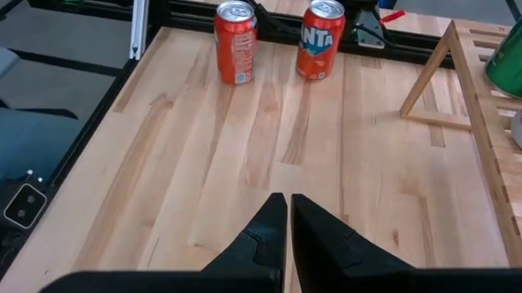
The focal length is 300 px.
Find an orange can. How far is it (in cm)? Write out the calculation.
Position in the image: (321, 38)
Endpoints: (300, 35), (339, 42)
Size in the image = √((339 - 300)² + (42 - 35)²) = 40 px
True size ≈ 6.2 cm
Distance = focal length × true size / size in the image = 300 × 6.2 / 40 = 46.5 cm
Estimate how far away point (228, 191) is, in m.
0.41
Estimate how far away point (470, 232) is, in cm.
39.5
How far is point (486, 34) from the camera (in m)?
0.36
